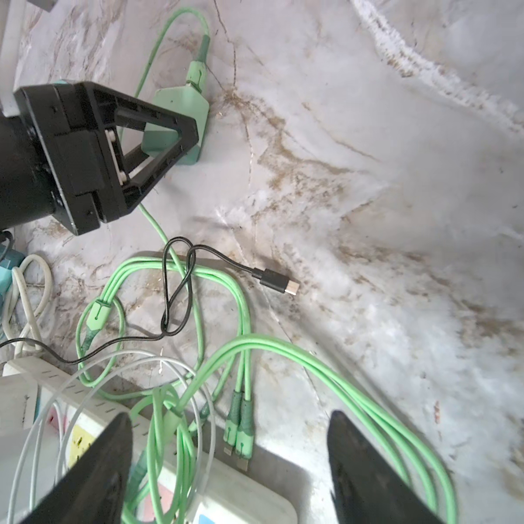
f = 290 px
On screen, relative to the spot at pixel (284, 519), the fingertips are higher.
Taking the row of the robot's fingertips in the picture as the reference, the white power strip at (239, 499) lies below it.
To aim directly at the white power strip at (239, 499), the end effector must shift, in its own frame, down.
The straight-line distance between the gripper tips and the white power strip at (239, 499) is 0.10 meters.
